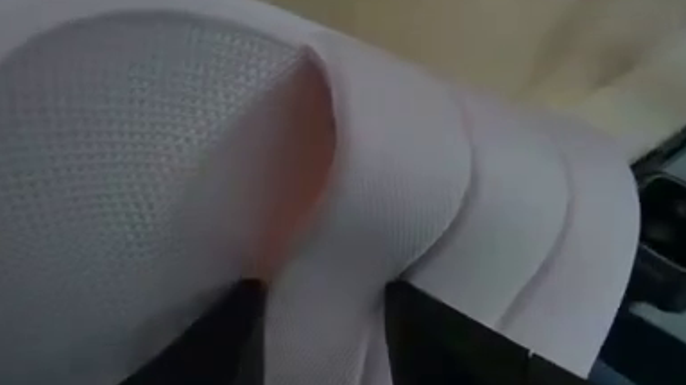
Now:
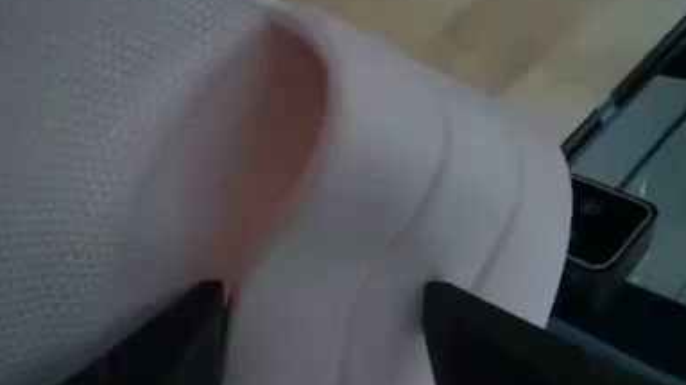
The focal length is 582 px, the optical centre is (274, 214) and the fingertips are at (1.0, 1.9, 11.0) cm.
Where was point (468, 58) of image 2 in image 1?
[579, 46]
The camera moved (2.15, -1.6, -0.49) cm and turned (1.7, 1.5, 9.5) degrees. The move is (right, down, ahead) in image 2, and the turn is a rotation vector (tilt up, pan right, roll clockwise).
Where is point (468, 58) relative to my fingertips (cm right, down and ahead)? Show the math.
In image 1: (579, 46)
Lens distortion: small
Without the rotation = (579, 46) rotated by (-1.7, -1.5, -9.5) degrees = (528, 21)
Disparity in x = 528 - 468 = 60 px
Pixels from centre = 528 - 274 = 254 px
Depth = (focal length · move right - pixels from centre · move ahead) / disparity = (582 · 2.15 - 254 · (-0.49)) / 60 = (1251.3 - (-124.46)) / 60 = 1375.76 / 60 = 22.9 cm
Right of the camera = (x - centre x) · depth / focal length = (468 - 274) · 22.9 / 582 = 7.6 cm
Down from the camera = (y - centre y) · depth / focal length = (58 - 214) · 22.9 / 582 = -6.1 cm
Offset = (right, down, depth) - fingertips = (7.6, -6.1, 22.9) - (1.0, 1.9, 11.0) = (6.6, -8.0, 11.9) cm
Between the fingers? no
